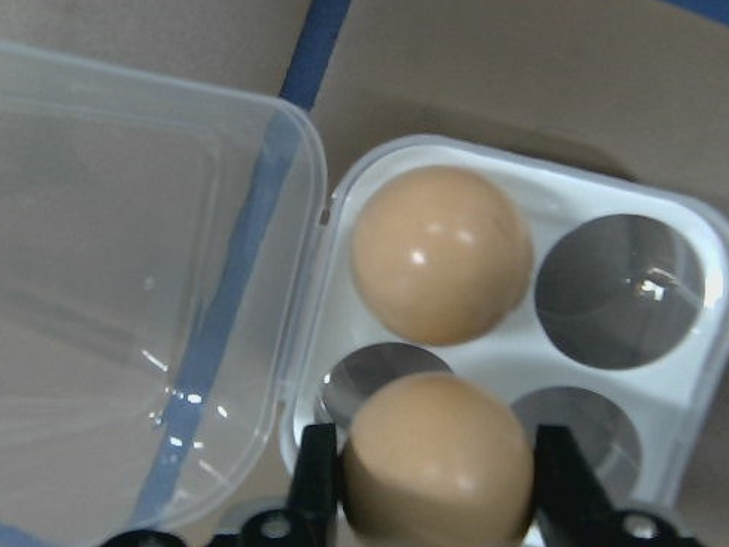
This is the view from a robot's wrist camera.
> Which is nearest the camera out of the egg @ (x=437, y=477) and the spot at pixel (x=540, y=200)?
the egg @ (x=437, y=477)
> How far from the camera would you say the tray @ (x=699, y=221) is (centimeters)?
16.7 cm
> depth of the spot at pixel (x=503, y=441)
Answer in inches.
5.4 in
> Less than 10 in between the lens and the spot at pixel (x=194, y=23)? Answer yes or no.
yes
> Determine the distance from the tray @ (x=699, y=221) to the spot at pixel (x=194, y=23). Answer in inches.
5.5 in
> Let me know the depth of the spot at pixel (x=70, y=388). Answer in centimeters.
20.8 cm
